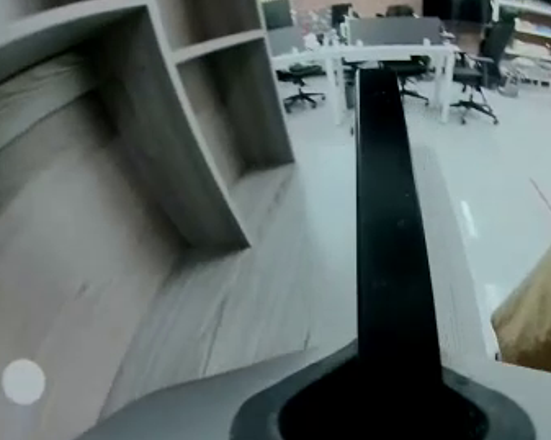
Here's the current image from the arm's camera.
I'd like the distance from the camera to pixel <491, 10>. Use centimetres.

Around 249.6 cm.

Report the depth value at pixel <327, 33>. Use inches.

87.6 in or so.

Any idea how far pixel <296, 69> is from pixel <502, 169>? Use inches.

It's about 124.0 in.

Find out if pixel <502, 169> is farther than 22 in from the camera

yes

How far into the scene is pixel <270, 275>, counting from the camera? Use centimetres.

Maybe 34.4 cm.

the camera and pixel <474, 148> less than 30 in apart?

no

